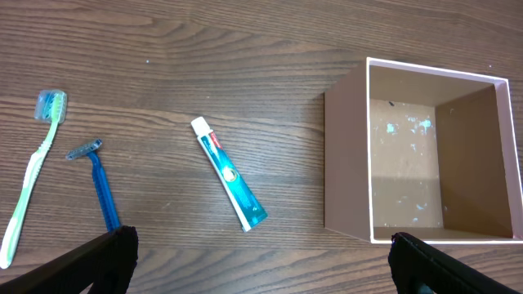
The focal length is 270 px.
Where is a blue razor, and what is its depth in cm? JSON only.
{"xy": [86, 149], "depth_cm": 27.9}
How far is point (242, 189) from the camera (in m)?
0.312
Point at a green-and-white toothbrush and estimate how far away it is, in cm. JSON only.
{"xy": [51, 104], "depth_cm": 28.1}
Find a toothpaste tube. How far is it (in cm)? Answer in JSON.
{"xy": [251, 212], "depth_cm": 31.5}
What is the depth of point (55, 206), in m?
0.281
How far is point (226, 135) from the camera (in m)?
0.332
